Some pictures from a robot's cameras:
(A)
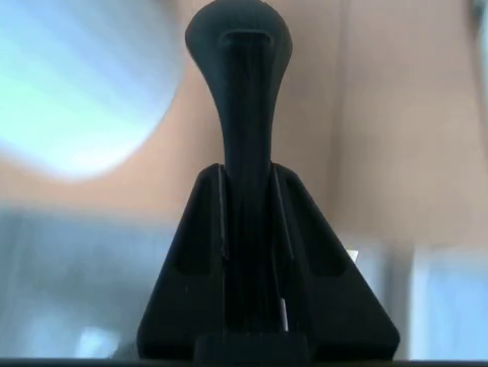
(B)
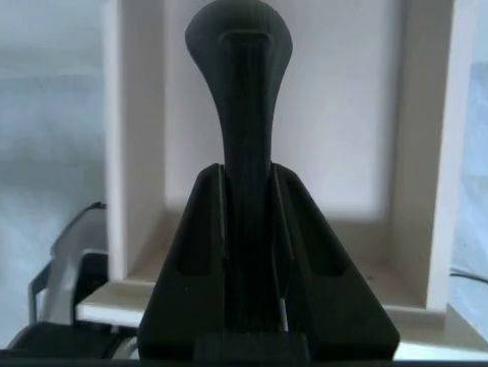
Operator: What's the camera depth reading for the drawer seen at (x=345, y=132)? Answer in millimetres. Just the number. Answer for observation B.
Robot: 474
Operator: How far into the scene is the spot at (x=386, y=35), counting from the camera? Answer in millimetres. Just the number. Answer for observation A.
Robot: 262
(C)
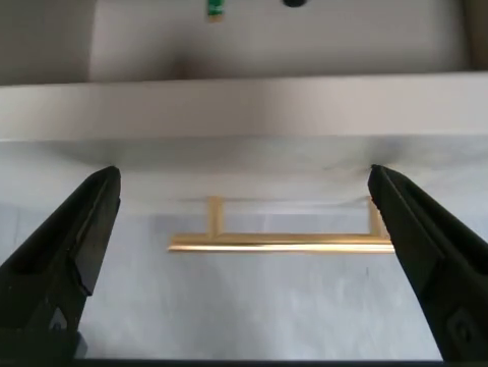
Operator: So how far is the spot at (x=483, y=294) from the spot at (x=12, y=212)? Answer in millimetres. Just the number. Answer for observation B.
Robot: 1339
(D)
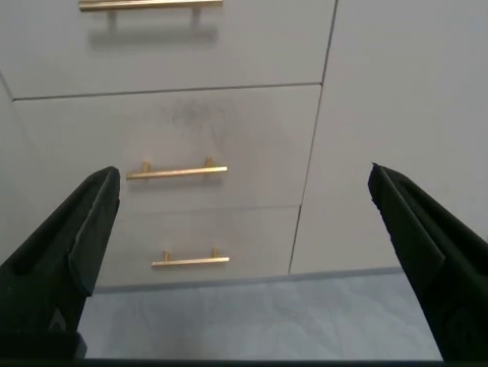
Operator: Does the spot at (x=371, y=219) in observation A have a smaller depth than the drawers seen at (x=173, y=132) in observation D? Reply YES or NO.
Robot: YES
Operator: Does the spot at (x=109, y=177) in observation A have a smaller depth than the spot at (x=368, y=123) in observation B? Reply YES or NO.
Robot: YES
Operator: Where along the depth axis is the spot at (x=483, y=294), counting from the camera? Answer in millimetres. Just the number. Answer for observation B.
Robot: 831
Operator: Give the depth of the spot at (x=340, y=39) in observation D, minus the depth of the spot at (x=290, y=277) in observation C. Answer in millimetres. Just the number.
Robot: -171
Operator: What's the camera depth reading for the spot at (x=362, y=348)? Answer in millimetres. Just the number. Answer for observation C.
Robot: 584
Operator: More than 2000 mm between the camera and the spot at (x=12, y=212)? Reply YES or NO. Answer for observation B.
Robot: NO
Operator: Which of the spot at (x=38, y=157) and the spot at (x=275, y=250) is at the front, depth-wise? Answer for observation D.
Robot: spot at (x=38, y=157)
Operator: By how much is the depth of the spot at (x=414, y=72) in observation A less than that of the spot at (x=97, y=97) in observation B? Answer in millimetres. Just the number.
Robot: 674
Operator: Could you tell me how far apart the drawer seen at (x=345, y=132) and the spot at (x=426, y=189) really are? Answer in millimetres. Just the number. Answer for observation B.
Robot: 143
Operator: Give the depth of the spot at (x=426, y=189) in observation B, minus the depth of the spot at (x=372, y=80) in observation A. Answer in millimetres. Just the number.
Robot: 115
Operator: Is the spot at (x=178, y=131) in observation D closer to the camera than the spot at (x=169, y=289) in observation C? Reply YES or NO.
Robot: YES
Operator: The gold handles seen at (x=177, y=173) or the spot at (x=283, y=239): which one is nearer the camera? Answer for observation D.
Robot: gold handles seen at (x=177, y=173)
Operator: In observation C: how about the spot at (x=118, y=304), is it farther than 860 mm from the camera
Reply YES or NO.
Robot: NO
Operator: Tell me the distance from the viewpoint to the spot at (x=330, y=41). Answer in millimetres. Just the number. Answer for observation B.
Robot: 462
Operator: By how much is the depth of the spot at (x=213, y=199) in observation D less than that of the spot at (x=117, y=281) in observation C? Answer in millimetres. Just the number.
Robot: 91
